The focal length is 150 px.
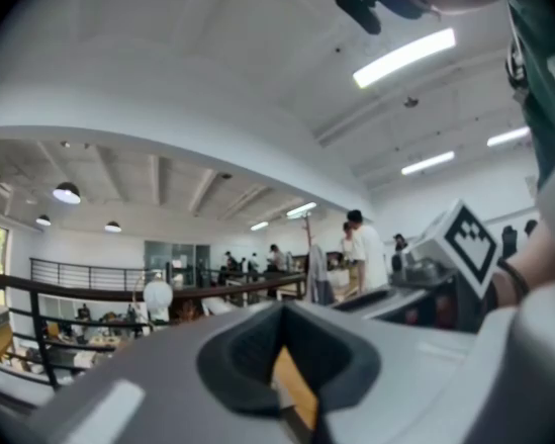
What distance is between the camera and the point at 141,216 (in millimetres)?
4552

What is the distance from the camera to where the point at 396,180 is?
3.980 m

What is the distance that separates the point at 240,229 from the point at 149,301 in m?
6.186

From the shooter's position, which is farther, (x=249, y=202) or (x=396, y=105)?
(x=249, y=202)

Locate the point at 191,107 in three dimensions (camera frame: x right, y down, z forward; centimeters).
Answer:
(-87.9, -116.8, 124.1)

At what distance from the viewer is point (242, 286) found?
4.063 feet

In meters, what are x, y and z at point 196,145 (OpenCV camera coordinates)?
(-0.728, -0.694, 1.211)

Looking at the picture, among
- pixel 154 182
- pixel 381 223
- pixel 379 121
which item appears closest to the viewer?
pixel 379 121

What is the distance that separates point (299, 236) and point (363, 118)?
169.91 inches

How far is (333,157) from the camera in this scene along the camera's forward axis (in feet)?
10.043

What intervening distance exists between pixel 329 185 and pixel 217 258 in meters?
5.229

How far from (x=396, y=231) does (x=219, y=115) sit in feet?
16.617

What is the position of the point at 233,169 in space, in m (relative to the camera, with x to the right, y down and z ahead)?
(-0.460, -0.545, 1.507)

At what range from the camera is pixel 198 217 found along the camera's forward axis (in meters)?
6.035

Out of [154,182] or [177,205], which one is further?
[177,205]

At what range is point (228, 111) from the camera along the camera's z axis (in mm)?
1539

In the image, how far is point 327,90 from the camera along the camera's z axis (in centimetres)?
191.1

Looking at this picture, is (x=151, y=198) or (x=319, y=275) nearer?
(x=319, y=275)

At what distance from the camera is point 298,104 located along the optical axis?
7.193 feet

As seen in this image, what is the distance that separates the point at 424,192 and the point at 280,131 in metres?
4.467

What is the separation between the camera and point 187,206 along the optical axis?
5.645 meters

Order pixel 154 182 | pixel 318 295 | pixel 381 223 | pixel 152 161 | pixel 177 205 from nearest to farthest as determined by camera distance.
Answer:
pixel 318 295 < pixel 152 161 < pixel 154 182 < pixel 381 223 < pixel 177 205

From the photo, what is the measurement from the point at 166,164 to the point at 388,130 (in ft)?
16.972
